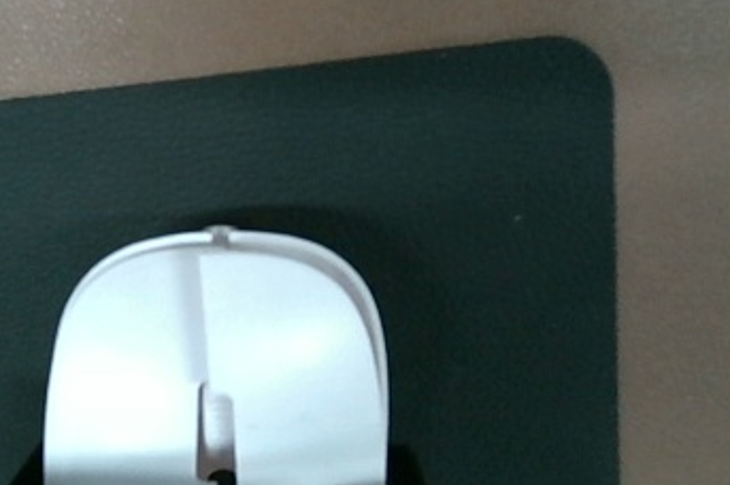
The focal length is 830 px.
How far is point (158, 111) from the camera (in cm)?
15.3
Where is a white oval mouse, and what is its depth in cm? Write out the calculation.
Pixel: (213, 452)
Opposite edges: (45, 464), (384, 464)
Apparent size = 384 - 45 = 339 px
Physical size ≈ 5.4 cm
Distance = focal length × physical size / apparent size = 830 × 5.4 / 339 = 13.2 cm
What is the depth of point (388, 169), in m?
0.155
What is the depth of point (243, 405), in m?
0.130
